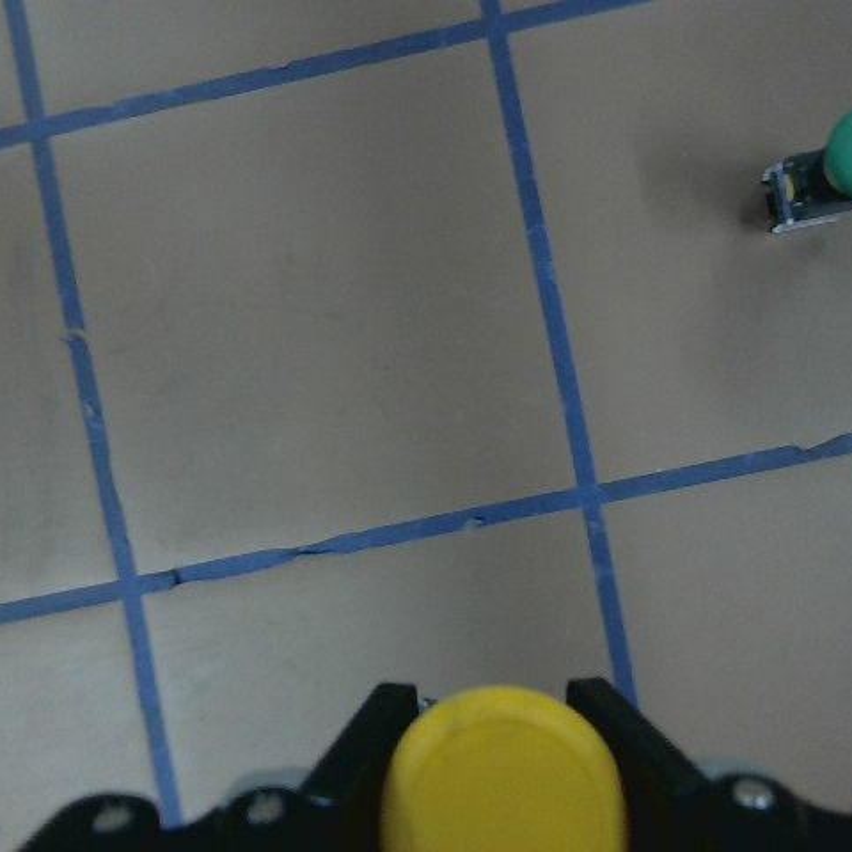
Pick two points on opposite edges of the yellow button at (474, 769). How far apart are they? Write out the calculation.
True size ≈ 3.6 cm
Edge pixels: (389, 769), (616, 769)
Size in the image = 616 - 389 = 227 px
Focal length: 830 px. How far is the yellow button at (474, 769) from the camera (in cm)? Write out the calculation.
Depth = focal length * true size / size in the image = 830 * 3.6 / 227 = 13.2 cm
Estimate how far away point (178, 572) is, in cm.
42.5
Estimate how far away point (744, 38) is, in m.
0.407
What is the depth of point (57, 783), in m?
0.429
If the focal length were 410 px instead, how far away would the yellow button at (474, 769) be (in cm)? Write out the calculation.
Depth = focal length * true size / size in the image = 410 * 3.6 / 227 = 6.5 cm
